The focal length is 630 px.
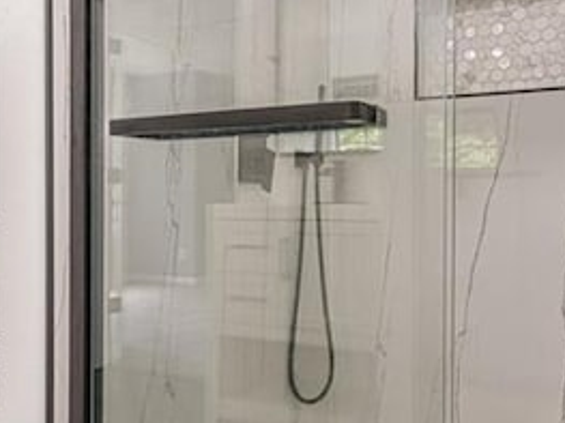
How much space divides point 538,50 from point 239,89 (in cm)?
122

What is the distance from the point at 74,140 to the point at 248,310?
52 centimetres

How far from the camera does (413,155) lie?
4.29 ft

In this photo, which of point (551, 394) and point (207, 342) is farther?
point (551, 394)

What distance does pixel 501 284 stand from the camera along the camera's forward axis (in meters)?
2.10

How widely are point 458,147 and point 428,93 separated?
0.91 meters

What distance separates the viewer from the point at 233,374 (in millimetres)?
1412

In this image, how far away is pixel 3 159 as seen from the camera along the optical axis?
132 cm

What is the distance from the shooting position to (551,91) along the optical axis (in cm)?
202

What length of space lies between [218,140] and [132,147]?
0.19 m

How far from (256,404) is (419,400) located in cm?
37

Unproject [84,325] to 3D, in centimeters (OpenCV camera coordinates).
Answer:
(-41, 24, 131)

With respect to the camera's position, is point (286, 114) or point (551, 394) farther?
point (551, 394)

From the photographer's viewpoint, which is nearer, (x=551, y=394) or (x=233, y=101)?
(x=233, y=101)

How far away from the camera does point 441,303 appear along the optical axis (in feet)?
4.50

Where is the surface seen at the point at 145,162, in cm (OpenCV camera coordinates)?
(-30, -11, 137)

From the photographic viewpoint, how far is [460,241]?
7.12 ft

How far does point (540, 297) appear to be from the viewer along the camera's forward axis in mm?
2040

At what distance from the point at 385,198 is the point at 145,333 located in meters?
0.60

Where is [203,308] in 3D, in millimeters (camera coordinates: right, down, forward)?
(-178, 219, 1420)

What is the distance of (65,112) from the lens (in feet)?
4.29
